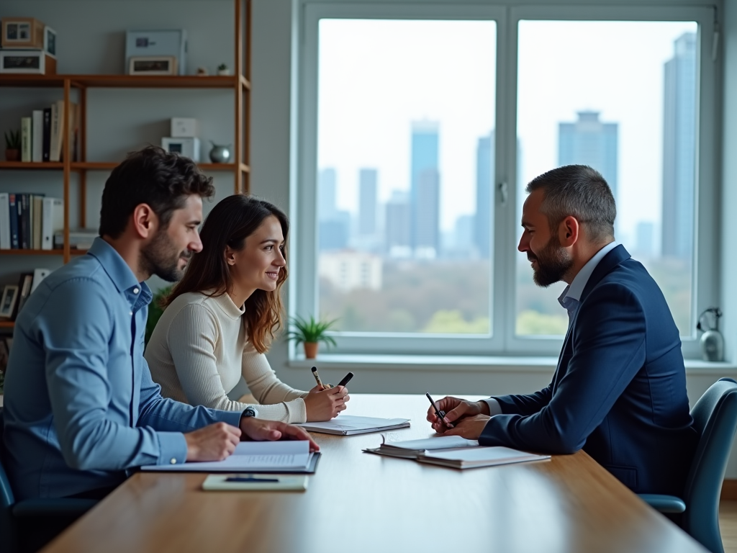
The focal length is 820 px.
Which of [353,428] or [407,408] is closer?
[353,428]

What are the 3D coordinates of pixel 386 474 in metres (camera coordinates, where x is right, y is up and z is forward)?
(0.04, -0.39, 1.63)

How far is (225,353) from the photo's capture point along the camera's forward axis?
239 centimetres

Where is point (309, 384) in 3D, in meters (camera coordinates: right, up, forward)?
(-0.29, -0.53, 4.04)

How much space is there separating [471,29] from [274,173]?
1285 millimetres

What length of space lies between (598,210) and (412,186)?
225 cm

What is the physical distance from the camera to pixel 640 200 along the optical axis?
4316 mm

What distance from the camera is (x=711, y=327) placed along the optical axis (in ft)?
13.8

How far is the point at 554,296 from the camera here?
4293mm

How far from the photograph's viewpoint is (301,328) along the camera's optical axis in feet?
13.3

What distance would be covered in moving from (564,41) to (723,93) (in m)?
0.85

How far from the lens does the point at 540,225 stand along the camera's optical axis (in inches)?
87.6

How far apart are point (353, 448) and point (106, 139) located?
2.81 metres

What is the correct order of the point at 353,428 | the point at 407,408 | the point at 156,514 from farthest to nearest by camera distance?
the point at 407,408, the point at 353,428, the point at 156,514

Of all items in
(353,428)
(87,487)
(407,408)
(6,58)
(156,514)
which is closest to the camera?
(156,514)

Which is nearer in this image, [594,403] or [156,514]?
[156,514]

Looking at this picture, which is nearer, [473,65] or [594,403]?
[594,403]

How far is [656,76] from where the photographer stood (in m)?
4.30

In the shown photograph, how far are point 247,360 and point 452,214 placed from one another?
6.65 ft

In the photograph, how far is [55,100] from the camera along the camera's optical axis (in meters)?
4.12

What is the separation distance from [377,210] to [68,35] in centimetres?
179

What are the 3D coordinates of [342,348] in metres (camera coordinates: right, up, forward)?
(-0.13, -0.38, 4.33)

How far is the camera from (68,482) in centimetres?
165
